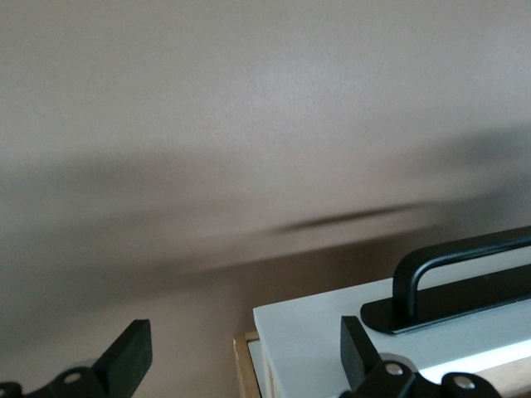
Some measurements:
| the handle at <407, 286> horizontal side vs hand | Right. |
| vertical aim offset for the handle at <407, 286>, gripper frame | Up by 1.5 cm. |
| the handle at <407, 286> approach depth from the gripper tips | 1.4 cm. |
